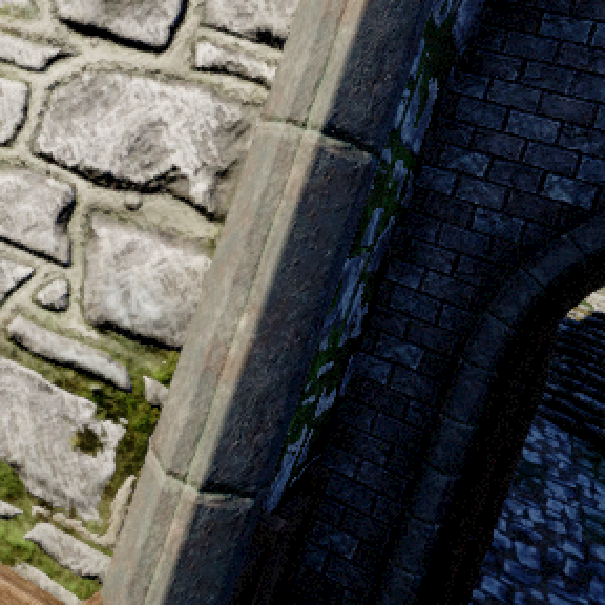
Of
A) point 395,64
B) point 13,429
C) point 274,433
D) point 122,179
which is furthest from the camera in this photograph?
point 13,429

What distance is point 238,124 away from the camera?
2655mm

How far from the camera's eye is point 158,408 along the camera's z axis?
111 inches

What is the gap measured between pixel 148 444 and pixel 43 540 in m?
0.65

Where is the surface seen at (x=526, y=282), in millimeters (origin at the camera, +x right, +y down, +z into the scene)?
(1478, -161, 4535)

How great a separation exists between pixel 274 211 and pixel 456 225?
280cm

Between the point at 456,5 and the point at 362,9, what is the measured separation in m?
1.92

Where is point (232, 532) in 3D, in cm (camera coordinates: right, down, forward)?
(-26, 83, 261)

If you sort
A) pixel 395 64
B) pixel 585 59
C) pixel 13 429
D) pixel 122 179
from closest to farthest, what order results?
1. pixel 395 64
2. pixel 122 179
3. pixel 13 429
4. pixel 585 59

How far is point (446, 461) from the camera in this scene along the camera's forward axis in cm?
473

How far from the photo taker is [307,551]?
531 cm

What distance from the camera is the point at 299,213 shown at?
2.37 meters

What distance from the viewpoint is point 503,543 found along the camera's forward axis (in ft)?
26.2

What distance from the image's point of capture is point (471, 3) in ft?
13.6

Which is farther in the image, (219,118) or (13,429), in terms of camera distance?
(13,429)

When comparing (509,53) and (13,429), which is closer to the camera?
(13,429)

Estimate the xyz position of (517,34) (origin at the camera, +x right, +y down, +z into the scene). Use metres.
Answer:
(1.56, -1.95, 4.71)

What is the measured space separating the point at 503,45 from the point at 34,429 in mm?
3984

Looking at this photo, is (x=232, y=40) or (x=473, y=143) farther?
(x=473, y=143)

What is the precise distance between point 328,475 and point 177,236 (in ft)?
8.80

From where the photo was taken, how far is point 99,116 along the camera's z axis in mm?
2837

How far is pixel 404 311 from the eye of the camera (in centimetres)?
503

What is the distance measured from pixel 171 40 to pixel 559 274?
9.89 ft
